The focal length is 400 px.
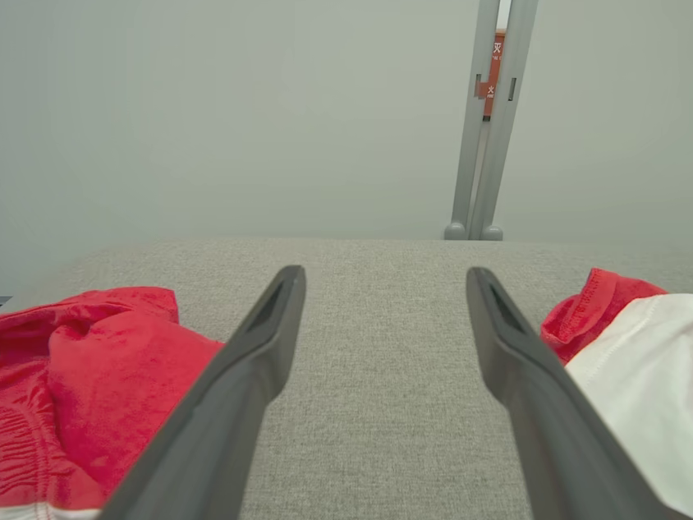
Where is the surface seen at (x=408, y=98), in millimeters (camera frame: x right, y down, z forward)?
(100, -263, 645)

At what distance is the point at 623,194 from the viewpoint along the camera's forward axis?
696 millimetres

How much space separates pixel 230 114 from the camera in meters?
0.667

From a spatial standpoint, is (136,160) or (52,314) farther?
(136,160)

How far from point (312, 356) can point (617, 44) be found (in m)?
0.660

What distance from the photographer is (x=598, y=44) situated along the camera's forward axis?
0.579m

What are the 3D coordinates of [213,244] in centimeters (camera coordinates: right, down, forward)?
(-14.1, -1.7, 43.6)

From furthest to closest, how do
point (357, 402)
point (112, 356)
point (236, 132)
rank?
1. point (236, 132)
2. point (357, 402)
3. point (112, 356)

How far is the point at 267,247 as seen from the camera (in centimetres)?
42.7

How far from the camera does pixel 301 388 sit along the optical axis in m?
0.255

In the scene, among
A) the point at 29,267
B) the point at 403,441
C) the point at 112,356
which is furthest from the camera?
the point at 29,267

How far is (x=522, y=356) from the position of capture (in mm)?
75

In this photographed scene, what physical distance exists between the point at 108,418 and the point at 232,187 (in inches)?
23.45

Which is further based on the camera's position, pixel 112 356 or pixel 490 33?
pixel 490 33

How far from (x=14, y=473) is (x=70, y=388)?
0.136ft

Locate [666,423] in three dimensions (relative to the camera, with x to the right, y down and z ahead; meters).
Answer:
(0.166, 0.085, 0.195)

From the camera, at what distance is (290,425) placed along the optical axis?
0.769ft

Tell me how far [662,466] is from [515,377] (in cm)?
18.5

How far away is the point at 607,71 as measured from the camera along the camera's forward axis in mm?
596

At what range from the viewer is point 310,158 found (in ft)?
2.299

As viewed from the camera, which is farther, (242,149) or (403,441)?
(242,149)

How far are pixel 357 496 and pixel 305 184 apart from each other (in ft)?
1.934

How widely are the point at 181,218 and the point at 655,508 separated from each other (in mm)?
803
